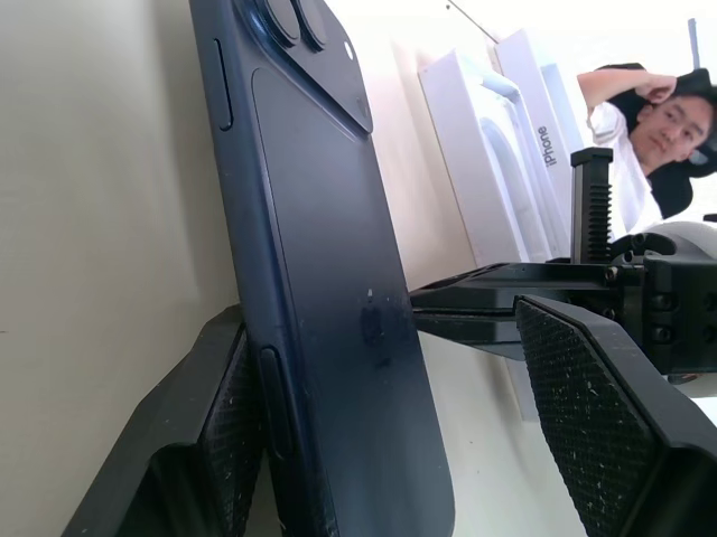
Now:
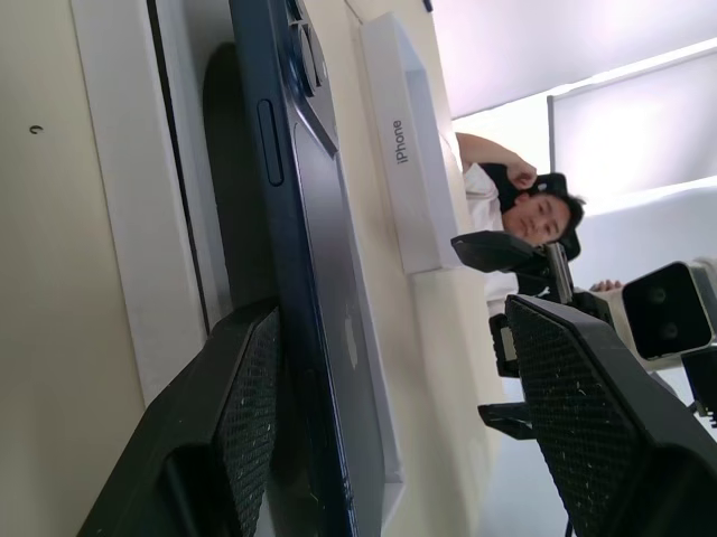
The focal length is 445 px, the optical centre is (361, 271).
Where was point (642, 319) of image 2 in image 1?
out of view
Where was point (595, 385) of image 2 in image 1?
on the gripper
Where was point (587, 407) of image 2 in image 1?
on the gripper
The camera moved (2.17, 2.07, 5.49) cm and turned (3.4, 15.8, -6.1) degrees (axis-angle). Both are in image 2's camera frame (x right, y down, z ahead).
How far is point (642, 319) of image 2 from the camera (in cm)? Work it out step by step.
In image 1: out of view, so can't triangulate
Depth by eye ≈ 22.1 cm
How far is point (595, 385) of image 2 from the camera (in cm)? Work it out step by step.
In image 1: it moves with the camera, so can't triangulate
Depth by eye ≈ 6.5 cm
